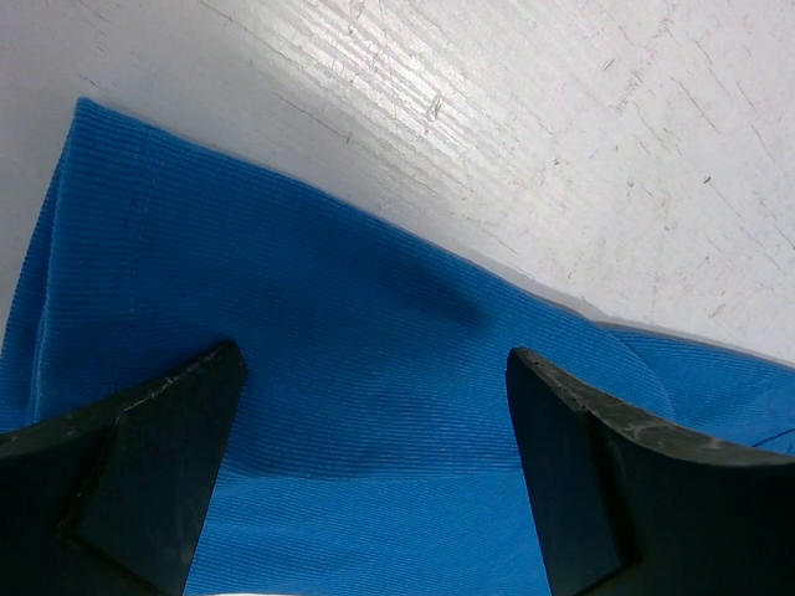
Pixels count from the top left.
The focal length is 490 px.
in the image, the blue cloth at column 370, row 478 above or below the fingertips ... below
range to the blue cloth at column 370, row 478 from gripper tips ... 6.0 cm
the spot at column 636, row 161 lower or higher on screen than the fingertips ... higher
